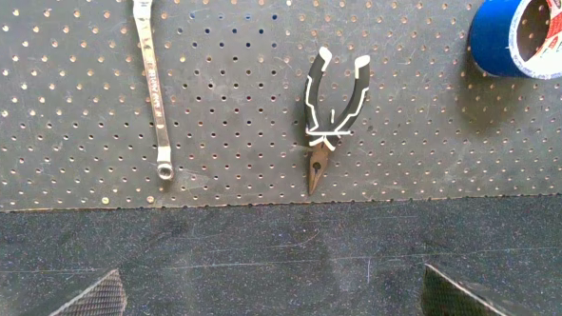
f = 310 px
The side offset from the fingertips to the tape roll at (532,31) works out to 0.25 metres to the right.
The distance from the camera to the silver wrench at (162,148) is 0.33 metres.
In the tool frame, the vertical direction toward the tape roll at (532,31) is up.
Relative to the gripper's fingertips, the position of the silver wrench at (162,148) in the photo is higher.
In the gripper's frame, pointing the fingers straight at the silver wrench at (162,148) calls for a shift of 0.13 metres to the left and 0.05 metres down.
